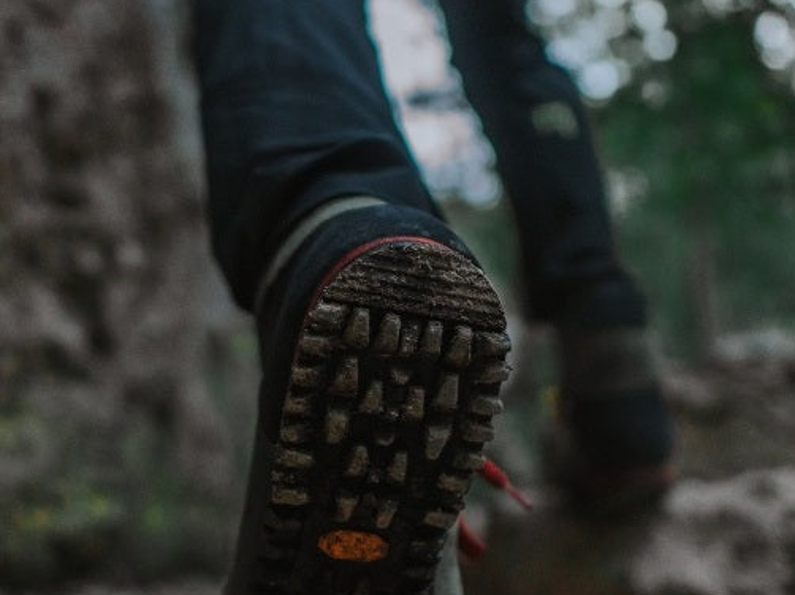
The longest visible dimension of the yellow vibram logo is 3 cm.
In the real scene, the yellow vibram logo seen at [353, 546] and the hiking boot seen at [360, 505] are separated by 2 cm, point to point.
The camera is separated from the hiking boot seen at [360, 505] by 61 cm.
